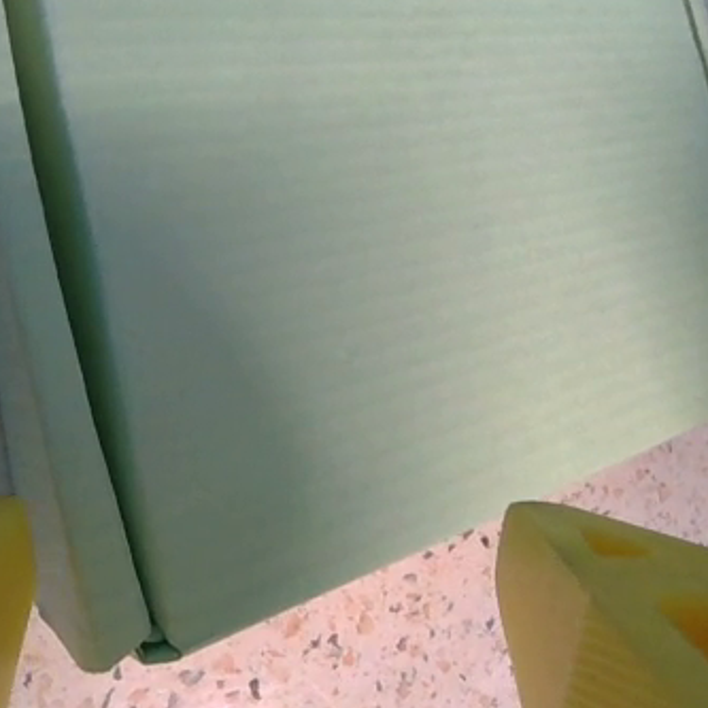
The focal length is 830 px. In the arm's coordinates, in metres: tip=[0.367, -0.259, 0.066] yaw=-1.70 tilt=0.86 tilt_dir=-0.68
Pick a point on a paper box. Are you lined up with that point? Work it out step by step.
Paper box: at (368, 239)
Going straight down, the gripper lands at: (216, 532)
Gap right in the image ≈ 0.024 m
Gap up in the image ≈ 0.040 m
Image right, in the arm's axes = (cos(yaw), sin(yaw)) = (cos(-1.70), sin(-1.70)) = (-0.129, -0.992)
Image up, in the arm's axes = (-sin(yaw), cos(yaw)) = (0.992, -0.129)
Move = gap right × image right + gap up × image up = 0.024 × (-0.129, -0.992) + 0.040 × (0.992, -0.129) = (0.037, -0.029) m
Target = tip + move = (0.367, -0.259) + (0.037, -0.029) = (0.404, -0.288) m
Distance to move = √(0.037² + (-0.029)²) = 0.047 m
Lined up (within 0.02 m)? 0.047 ≥ 0.02, so no
